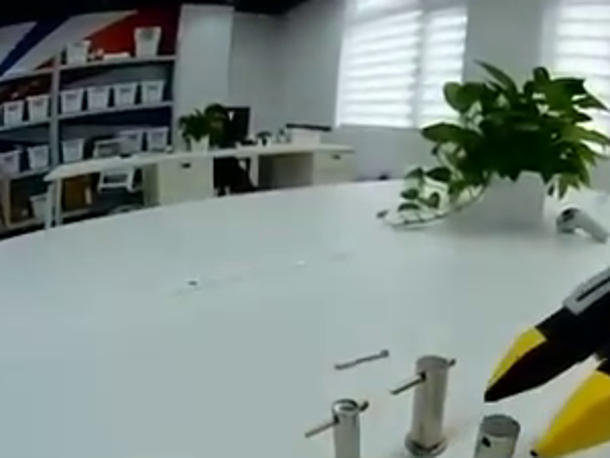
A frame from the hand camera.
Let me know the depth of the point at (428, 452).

0.230 metres.

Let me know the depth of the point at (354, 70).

4.167 metres.

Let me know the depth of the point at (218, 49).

5.069 metres.

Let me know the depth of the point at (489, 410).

0.269 metres.

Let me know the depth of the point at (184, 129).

3.347 metres.

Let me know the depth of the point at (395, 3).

3.613 metres.

